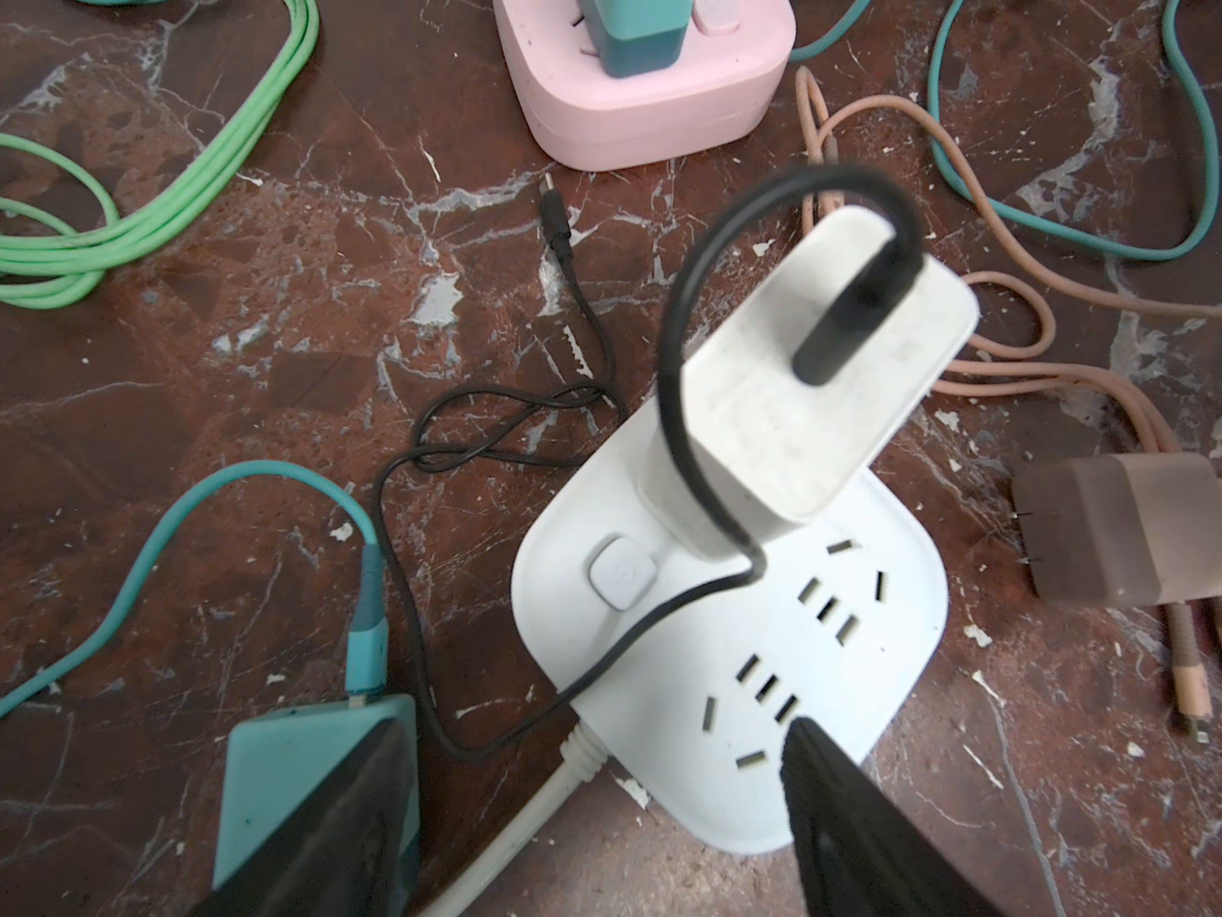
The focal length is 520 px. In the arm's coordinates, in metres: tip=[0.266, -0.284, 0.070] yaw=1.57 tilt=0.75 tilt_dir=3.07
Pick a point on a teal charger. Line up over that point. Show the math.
Teal charger: at (638, 30)
Going straight down, the gripper lands at: (584, 719)
Error right in the picture ≈ 0.015 m
Error up in the picture ≈ 0.178 m
Picture right, in the arm's axes = (cos(yaw), sin(yaw)) = (cos(1.57), sin(1.57)) = (0.001, 1.000)
Picture up, in the arm's axes = (-sin(yaw), cos(yaw)) = (-1.000, 0.001)
Move = error right × picture right + error up × picture up = 0.015 × (0.001, 1.000) + 0.178 × (-1.000, 0.001) = (-0.178, 0.015) m
Target = tip + move = (0.266, -0.284) + (-0.178, 0.015) = (0.088, -0.269) m
Distance to move = √((-0.178)² + 0.015²) = 0.179 m
Lined up before the move (within 0.02 m)? 0.179 ≥ 0.02, so no
